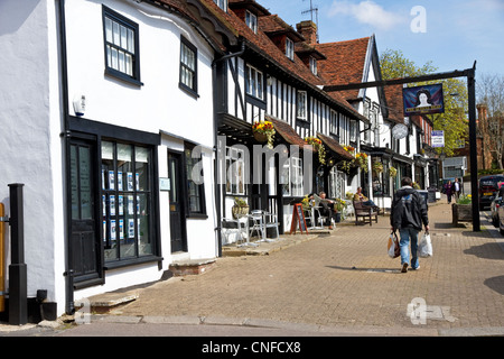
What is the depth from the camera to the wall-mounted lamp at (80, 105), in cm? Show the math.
Opposite edges: (81, 94), (81, 116)
True span across the line of sight ~ 31.9 cm
Span in the image = 116 - 94 = 22 px
Focal length ~ 550 px
Depth = focal length * true span / span in the image = 550 * 31.9 / 22 = 797.5 cm
